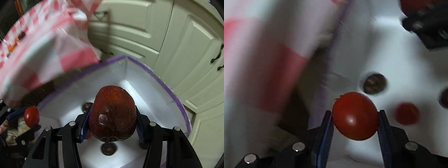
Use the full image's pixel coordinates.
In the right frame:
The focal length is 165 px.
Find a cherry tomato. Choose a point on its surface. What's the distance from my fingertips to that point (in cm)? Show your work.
Where the fingertips would meet: at (355, 117), depth ≈ 13.1 cm
Cherry tomato: at (355, 115), depth ≈ 10.5 cm
Forward = object depth - fingertip depth = 10.5 - 13.1 = -2.6 cm
Right of the fingertips ≈ 0.0 cm
Down from the fingertips ≈ -0.8 cm
Total distance = sqrt(forward^2 + right^2 + down^2) = sqrt((-2.6)^2 + 0.0^2 + (-0.8)^2) = 2.7 cm
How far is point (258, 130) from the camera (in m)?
0.101
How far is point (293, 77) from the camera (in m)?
0.132
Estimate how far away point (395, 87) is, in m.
0.284
